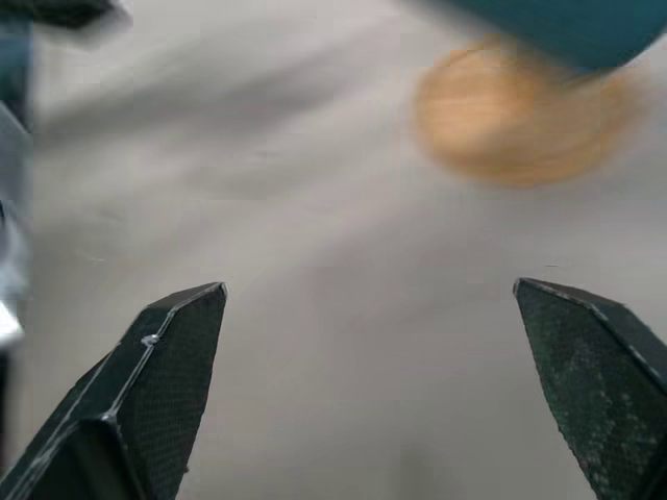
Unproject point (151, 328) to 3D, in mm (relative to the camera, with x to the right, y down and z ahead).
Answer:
(-30, 13, 69)

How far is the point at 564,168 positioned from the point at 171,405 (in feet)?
0.705

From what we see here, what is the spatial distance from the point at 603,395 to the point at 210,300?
77 mm

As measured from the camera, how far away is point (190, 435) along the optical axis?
0.076m

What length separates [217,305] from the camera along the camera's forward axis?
9.5cm

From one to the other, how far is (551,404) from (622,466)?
0.067ft

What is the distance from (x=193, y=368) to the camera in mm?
79

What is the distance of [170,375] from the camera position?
0.228ft

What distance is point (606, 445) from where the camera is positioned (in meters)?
0.068

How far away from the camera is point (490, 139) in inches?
9.02

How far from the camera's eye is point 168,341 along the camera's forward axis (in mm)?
69

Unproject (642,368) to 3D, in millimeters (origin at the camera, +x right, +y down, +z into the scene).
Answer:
(47, 18, 61)

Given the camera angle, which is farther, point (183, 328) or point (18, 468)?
point (183, 328)

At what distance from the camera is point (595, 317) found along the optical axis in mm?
71

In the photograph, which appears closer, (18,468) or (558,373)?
(18,468)

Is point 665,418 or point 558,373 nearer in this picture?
point 665,418

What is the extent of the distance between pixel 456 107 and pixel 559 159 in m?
0.067

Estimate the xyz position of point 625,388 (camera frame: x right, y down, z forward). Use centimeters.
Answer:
(4.7, 2.2, 6.4)

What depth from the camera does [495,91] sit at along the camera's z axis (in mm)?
243

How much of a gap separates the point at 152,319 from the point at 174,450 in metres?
0.023
